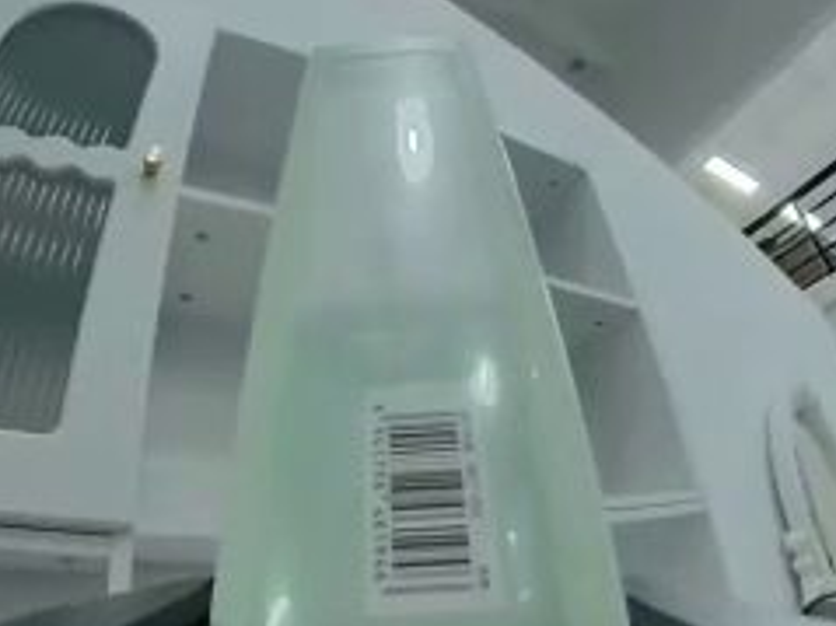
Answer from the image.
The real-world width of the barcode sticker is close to 2.0cm.
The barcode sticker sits 9.4cm from the camera.
